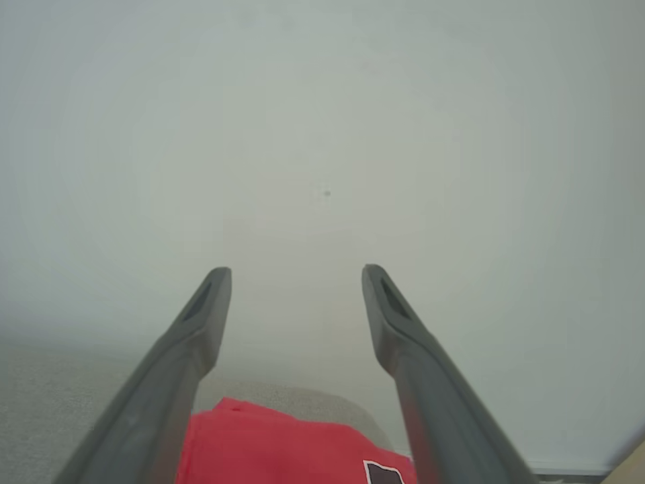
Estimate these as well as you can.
Determine whether the point at <179, 398> or the point at <593, 237> is closer to the camera. the point at <179, 398>
Compare the depth of the point at <598, 280> and the point at <3, 225>; which is closer to the camera? the point at <3, 225>
How far back from the lens is the point at <478, 129>? 42.1 centimetres
What distance is the point at <156, 158> from the camera at? 38.7 centimetres
Guess how far the point at <171, 271> is from the lens. 43.4 centimetres
What is the direct line distance between the point at <478, 129> and the point at <3, 225>? 60.5 centimetres
